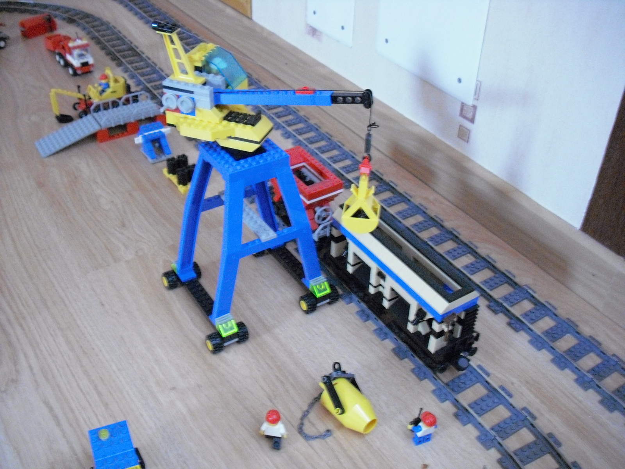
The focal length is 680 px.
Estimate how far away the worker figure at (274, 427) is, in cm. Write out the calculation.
Edges: (274, 409), (274, 449)
Physical span ≈ 3.7 cm
Span in pixels = 449 − 409 = 40 px
Distance from the camera = focal length × physical span / span in pixels = 680 × 3.7 / 40 = 62.9 cm
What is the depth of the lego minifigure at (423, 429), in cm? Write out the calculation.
Edges: (434, 414), (413, 442)
Physical span ≈ 3.2 cm
Span in pixels = √((434 − 413)² + (442 − 414)²) = 35 px
Distance from the camera = focal length × physical span / span in pixels = 680 × 3.2 / 35 = 62.2 cm
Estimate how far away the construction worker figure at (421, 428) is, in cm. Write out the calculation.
Edges: (435, 415), (414, 444)
Physical span ≈ 3.3 cm
Span in pixels = √((435 − 414)² + (444 − 415)²) = 36 px
Distance from the camera = focal length × physical span / span in pixels = 680 × 3.3 / 36 = 62.3 cm
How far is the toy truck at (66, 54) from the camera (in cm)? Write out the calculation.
Edges: (44, 44), (89, 44)
Physical span ≈ 8.2 cm
Span in pixels = 89 − 44 = 45 px
Distance from the camera = focal length × physical span / span in pixels = 680 × 8.2 / 45 = 123.9 cm
